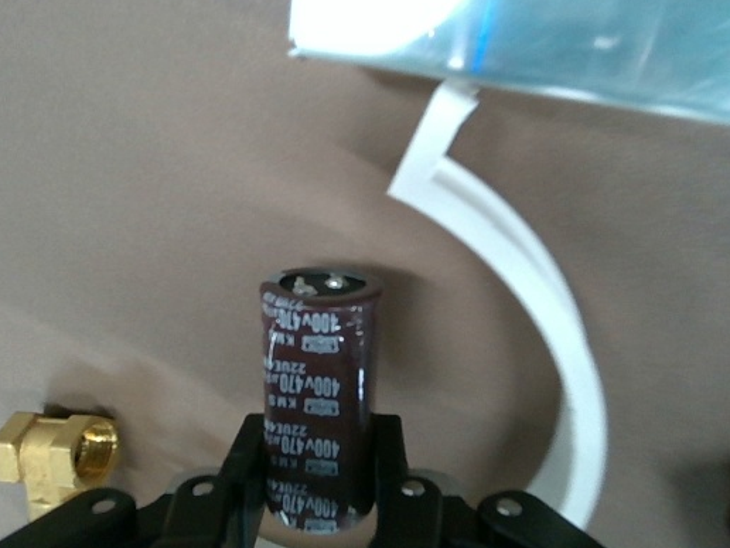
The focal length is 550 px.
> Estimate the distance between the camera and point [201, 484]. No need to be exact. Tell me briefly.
Approximately 12 cm.
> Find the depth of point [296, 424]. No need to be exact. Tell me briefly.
Around 13 cm.
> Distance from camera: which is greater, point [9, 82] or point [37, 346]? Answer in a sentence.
I think point [37, 346].
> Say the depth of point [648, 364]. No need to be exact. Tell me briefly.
Approximately 15 cm.
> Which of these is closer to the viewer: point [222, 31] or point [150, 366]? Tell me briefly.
Going with point [222, 31].
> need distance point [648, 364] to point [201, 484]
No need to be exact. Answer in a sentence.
My estimate is 12 cm.
